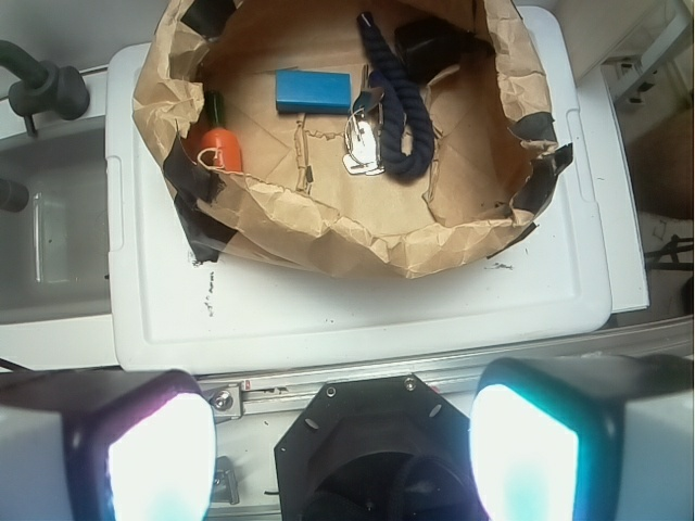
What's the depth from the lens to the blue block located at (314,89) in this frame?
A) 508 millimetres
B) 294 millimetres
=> B
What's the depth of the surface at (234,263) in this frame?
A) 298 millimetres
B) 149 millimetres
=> A
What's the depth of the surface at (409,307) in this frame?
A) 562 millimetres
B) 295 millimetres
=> B
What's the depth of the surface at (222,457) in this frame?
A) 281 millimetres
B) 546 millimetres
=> A
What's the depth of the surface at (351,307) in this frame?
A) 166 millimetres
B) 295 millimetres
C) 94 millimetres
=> B
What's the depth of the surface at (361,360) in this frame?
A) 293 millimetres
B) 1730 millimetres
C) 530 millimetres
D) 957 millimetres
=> A
